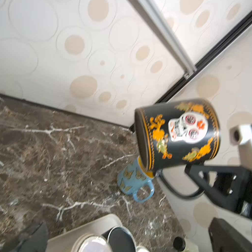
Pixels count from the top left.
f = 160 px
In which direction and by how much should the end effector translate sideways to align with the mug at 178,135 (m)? 0.073 metres right
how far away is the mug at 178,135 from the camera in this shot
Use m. Around 0.234 metres
